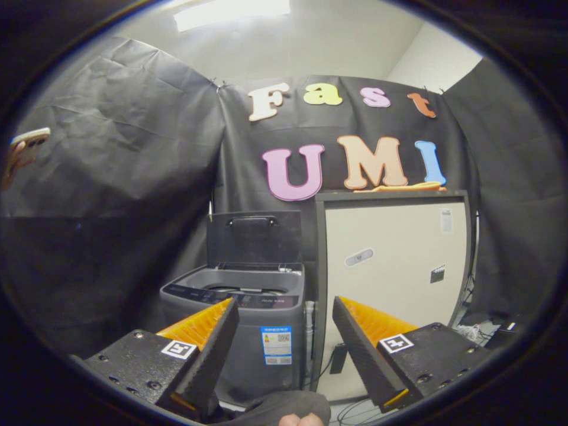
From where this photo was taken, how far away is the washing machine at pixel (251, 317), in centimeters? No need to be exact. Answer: I'd say 34 centimeters.
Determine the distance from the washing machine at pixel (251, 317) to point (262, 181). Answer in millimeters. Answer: ~741 millimeters
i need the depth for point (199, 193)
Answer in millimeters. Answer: The depth is 803 millimeters.
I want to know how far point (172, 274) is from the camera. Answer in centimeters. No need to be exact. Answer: Roughly 64 centimeters.
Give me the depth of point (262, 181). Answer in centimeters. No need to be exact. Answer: Somewhere near 95 centimeters.
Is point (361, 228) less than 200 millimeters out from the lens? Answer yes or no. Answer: no
